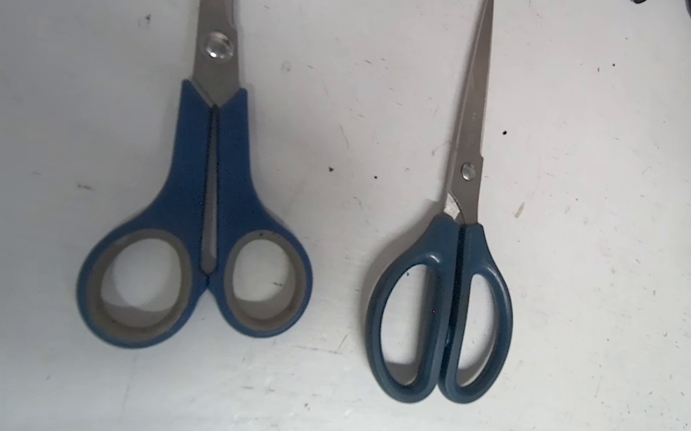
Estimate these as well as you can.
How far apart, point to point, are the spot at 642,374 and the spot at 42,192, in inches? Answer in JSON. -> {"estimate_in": 10.9}
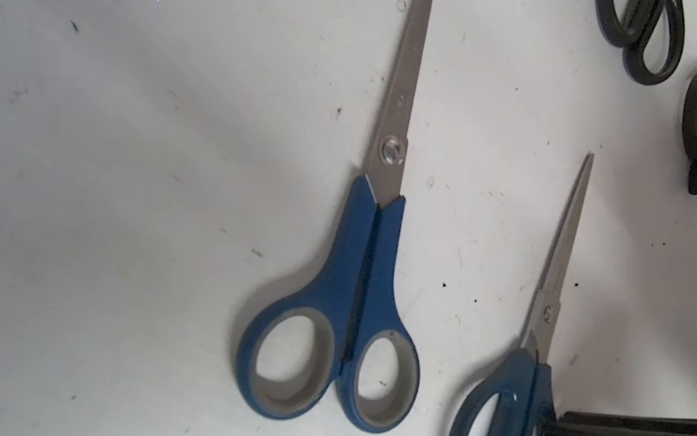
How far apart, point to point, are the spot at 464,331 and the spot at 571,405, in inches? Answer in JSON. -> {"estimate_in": 3.2}
